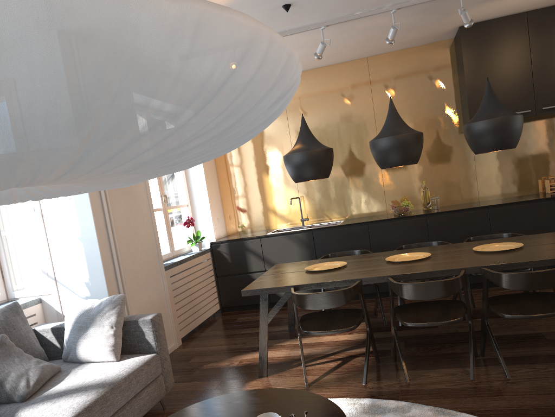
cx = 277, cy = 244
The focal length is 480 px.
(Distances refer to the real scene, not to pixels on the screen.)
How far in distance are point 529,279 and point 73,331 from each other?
9.58 ft

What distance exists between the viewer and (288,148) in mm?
6135

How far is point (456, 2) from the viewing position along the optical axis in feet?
14.2

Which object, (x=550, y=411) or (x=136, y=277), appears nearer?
(x=550, y=411)

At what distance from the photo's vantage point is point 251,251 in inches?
225

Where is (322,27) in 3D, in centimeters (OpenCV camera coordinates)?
(41, -195, 431)

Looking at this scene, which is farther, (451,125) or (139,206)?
(451,125)

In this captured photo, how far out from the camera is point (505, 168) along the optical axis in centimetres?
557

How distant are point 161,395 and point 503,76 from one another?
15.0ft

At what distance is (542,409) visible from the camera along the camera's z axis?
258cm

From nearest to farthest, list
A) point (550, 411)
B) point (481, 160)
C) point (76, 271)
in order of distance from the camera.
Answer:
point (550, 411)
point (76, 271)
point (481, 160)

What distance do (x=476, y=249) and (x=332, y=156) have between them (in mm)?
1334

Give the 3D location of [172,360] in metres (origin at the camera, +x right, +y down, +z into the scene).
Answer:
(-0.96, 1.06, 4.38)

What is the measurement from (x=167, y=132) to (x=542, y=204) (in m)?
5.01

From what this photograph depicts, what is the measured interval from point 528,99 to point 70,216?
4.60 metres

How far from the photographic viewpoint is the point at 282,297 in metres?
3.60

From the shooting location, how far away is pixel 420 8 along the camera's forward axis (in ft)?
14.2

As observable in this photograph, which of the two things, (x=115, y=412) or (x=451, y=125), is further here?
(x=451, y=125)

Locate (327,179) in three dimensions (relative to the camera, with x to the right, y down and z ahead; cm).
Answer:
(63, -82, 608)

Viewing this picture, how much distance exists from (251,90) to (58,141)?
0.34 metres

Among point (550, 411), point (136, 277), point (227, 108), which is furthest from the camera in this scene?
point (136, 277)

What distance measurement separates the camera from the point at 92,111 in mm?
673

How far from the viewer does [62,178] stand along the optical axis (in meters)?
0.91
